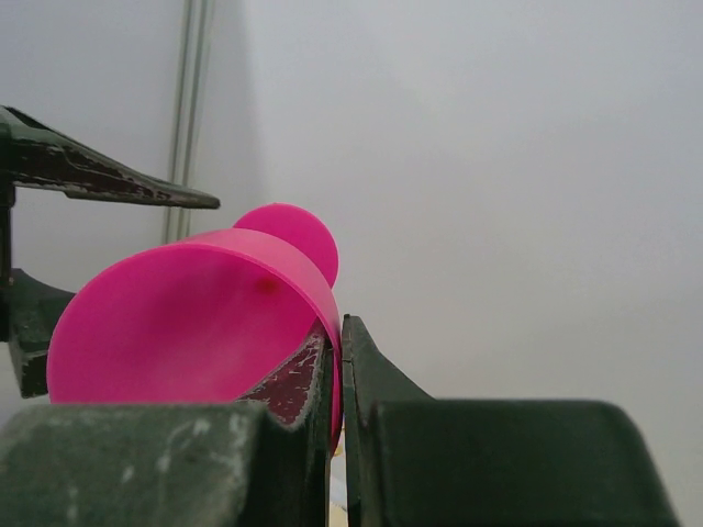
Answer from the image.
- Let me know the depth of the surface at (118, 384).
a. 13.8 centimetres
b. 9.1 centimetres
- a
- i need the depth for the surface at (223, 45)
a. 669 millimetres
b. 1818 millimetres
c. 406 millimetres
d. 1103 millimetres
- a
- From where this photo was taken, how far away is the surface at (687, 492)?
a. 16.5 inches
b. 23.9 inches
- a
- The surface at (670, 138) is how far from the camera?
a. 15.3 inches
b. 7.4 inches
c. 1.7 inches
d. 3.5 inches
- a
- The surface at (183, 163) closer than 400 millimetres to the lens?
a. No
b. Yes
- a
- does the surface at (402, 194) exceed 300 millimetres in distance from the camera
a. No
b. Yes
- b
